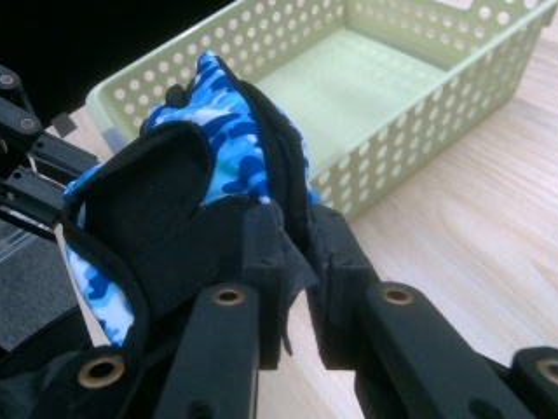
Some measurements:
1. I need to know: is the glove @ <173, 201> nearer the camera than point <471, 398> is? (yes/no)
No.
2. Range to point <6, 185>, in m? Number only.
0.146
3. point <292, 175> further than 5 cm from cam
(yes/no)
Yes.
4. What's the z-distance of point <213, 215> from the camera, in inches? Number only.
3.8
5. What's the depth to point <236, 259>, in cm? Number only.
8.9
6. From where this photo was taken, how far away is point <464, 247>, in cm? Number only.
24.9
